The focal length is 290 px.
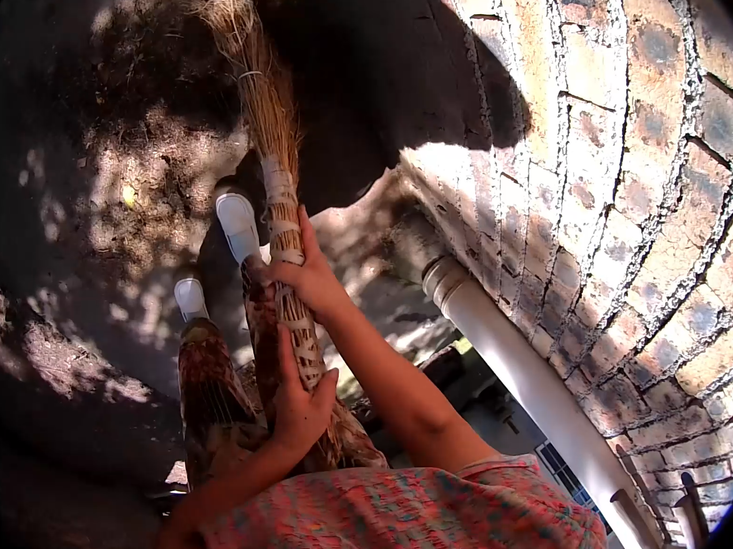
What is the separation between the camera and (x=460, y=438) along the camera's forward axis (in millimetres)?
289

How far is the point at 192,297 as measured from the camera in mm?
730

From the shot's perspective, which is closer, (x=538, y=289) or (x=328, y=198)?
(x=538, y=289)

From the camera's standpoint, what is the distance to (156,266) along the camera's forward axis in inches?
26.55

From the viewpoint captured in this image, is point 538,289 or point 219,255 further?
point 219,255

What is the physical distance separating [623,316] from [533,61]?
340 millimetres

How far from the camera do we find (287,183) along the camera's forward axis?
1.214ft

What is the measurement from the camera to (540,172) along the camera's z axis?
1.051 ft

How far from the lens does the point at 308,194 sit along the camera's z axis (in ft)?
2.502

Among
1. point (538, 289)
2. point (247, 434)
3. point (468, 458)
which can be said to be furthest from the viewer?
point (538, 289)

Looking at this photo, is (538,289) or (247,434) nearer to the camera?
(247,434)

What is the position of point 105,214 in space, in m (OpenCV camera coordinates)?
(-0.673, -0.153, 0.511)

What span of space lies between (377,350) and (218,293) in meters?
0.691

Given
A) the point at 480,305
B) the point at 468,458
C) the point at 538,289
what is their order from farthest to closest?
1. the point at 480,305
2. the point at 538,289
3. the point at 468,458

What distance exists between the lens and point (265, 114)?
0.347 m

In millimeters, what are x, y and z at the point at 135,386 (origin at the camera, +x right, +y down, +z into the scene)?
(-1067, 535, 964)

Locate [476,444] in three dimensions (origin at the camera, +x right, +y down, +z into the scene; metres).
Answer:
(0.127, 0.194, 0.273)

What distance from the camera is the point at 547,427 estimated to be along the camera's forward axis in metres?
0.520

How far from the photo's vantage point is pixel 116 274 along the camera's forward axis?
60.9cm

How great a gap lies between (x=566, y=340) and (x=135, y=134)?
1.012 m

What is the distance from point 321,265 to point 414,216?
23.89 inches

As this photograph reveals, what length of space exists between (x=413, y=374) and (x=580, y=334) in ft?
1.091

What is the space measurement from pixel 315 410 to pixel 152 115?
2.188 ft
